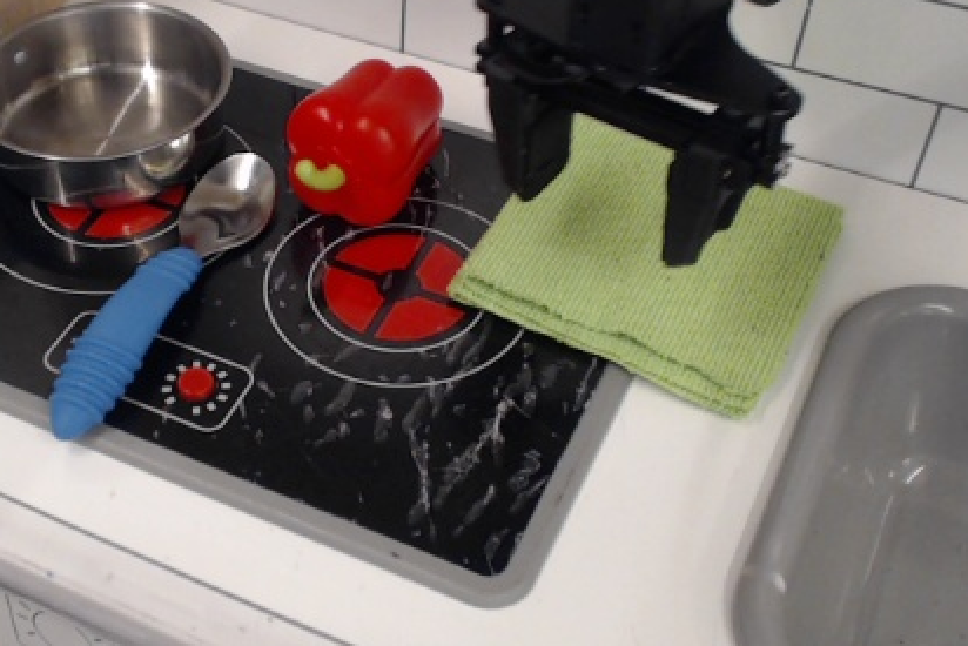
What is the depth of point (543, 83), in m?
0.44
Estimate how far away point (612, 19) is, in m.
0.40
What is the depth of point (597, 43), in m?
0.40
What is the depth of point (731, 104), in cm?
38.9
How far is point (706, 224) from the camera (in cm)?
41.5
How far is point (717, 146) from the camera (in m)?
0.40
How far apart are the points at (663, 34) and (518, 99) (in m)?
0.06
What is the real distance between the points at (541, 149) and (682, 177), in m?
0.06
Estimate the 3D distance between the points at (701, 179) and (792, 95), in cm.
3.4
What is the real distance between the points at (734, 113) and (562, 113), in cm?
7.1
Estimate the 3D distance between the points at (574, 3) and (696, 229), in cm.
7.5
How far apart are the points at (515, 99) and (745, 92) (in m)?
0.07
